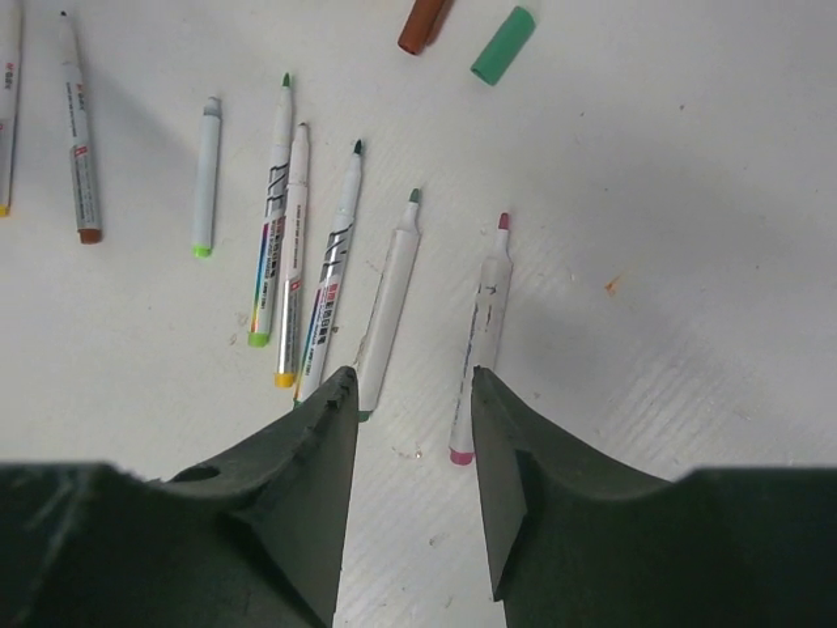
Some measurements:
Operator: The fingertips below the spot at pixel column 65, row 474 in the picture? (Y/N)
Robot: N
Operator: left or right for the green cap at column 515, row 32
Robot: right
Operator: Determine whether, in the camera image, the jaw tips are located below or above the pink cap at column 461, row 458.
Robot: above
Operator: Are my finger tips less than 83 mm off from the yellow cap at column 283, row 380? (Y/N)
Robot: N
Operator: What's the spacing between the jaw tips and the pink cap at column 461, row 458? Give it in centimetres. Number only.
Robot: 9.7
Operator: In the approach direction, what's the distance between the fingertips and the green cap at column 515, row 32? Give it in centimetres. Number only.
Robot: 14.6
